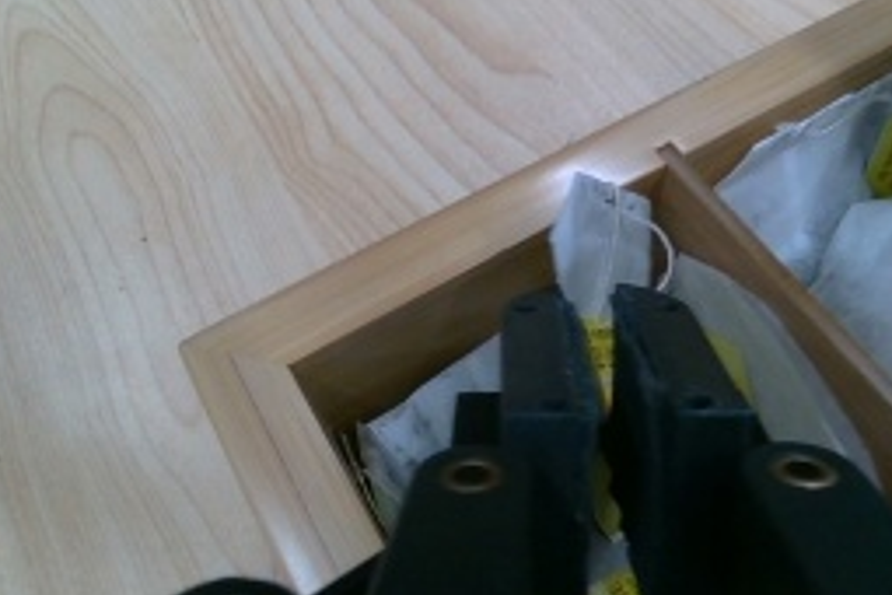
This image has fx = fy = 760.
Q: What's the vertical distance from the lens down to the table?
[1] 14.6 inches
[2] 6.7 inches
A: 2
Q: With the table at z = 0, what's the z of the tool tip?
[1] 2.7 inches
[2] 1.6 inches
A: 1
